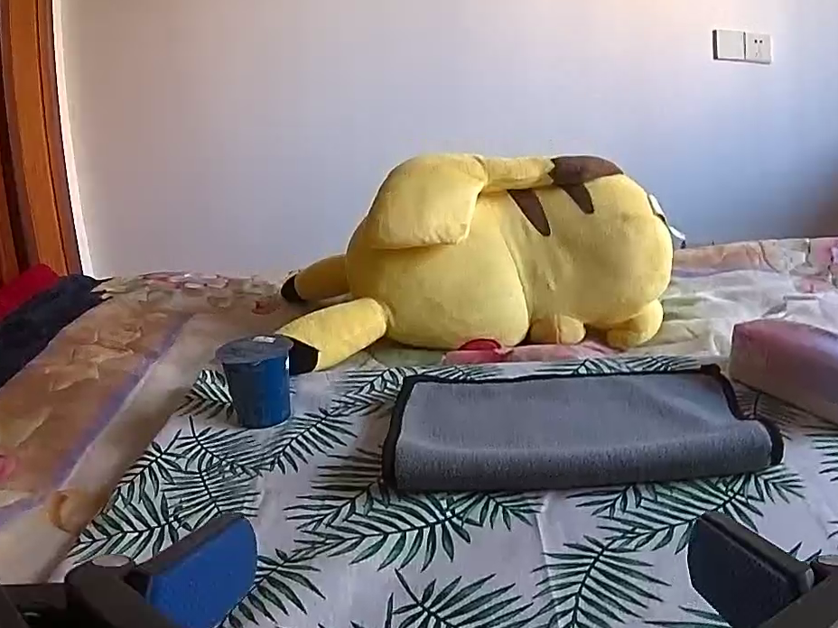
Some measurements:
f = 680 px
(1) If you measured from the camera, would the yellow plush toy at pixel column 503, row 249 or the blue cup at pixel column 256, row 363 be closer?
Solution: the blue cup
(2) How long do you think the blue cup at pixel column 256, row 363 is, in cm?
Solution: roughly 7.7 centimeters
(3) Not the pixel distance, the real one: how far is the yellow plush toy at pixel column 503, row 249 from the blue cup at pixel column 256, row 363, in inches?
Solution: roughly 12.4 inches
